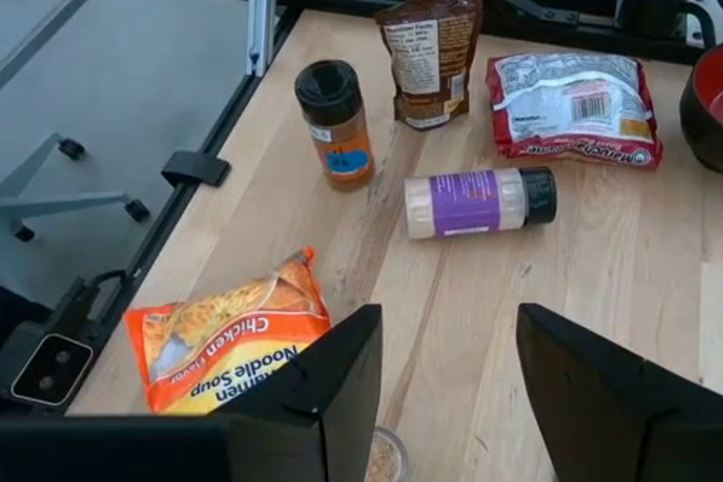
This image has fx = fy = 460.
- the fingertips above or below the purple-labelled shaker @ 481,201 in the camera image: Below
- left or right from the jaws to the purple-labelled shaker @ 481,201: Right
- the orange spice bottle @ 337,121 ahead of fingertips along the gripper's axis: 23.9 cm
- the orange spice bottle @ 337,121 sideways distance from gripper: Left 5.8 cm
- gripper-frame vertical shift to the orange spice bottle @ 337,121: Up 2.1 cm
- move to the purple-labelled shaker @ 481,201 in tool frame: Right 4.5 cm, then down 3.5 cm, then forward 23.1 cm
